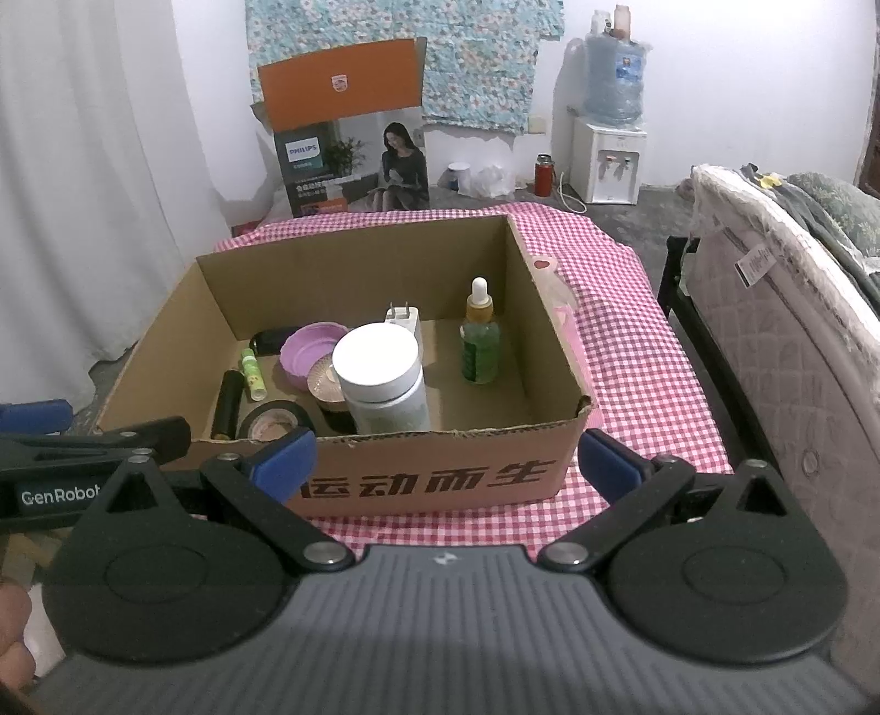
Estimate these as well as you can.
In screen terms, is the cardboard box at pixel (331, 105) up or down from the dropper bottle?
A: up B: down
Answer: A
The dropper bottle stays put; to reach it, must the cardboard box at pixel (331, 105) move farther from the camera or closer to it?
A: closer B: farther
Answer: A
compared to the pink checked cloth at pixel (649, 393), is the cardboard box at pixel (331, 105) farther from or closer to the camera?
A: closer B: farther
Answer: B
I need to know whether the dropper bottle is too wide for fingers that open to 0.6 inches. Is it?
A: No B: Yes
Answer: B
